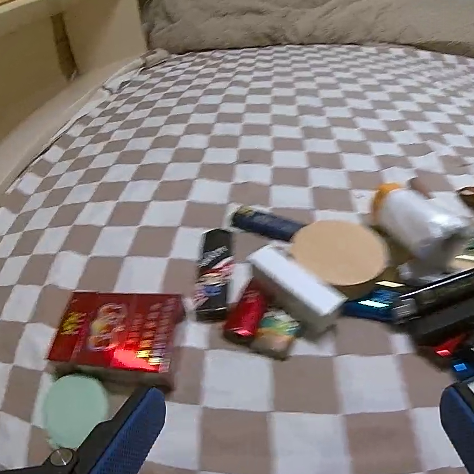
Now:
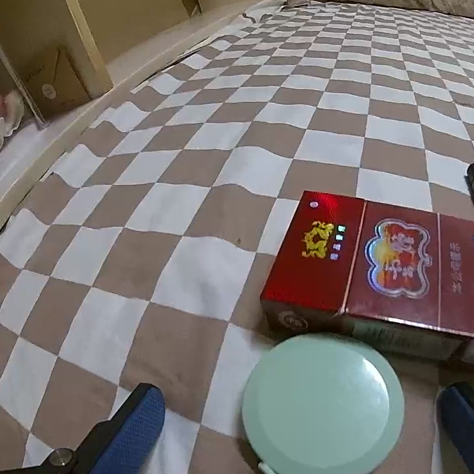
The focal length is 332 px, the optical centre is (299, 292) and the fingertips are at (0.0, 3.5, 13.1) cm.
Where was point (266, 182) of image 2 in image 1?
[70, 279]
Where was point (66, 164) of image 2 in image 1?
out of view
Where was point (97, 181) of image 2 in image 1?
out of view
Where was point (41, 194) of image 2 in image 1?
out of view
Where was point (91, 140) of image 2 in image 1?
out of view
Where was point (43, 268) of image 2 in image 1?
out of view
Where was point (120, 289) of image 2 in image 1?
out of view
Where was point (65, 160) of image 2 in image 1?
out of view
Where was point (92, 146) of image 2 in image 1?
out of view
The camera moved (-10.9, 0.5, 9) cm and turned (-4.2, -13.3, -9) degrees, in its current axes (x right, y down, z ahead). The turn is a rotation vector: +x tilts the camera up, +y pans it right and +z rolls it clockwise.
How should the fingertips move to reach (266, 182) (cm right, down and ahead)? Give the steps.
Match in image 1: (70, 279)
Lens distortion: too large to triangulate
Estimated depth ≈ 17.1 cm
Right of the camera ≈ -1.8 cm
Down from the camera ≈ -5.9 cm
From the fingertips = (right, down, depth) - fingertips = (-1.8, -5.9, 17.1) - (0.0, 3.5, 13.1) = (-1.8, -9.4, 4.0) cm
Between the fingers? no
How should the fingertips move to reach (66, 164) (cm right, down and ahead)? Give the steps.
Match in image 1: out of view, so can't triangulate
Estimated depth ≈ 20.1 cm
Right of the camera ≈ -18.5 cm
Down from the camera ≈ -10.2 cm
From the fingertips = (right, down, depth) - fingertips = (-18.5, -10.2, 20.1) - (0.0, 3.5, 13.1) = (-18.5, -13.7, 7.0) cm
Between the fingers? no
